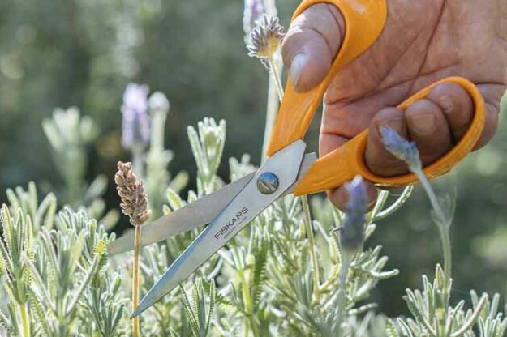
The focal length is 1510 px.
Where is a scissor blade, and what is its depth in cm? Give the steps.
Position in the image: (229, 220)
Endpoints: (131, 315), (304, 146)
Size in the image = √((304 - 131)² + (315 - 146)²) = 242 px
True size ≈ 11.6 cm
Distance = focal length × true size / size in the image = 1510 × 11.6 / 242 = 72.4 cm
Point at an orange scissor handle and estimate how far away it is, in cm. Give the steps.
Position in the image: (358, 147)
Endpoints: (294, 189), (483, 115)
Size in the image = √((483 - 294)² + (189 - 115)²) = 203 px
True size ≈ 10.1 cm
Distance = focal length × true size / size in the image = 1510 × 10.1 / 203 = 75.1 cm
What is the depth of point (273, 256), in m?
0.752
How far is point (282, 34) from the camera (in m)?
0.761
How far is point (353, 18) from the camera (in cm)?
77.7
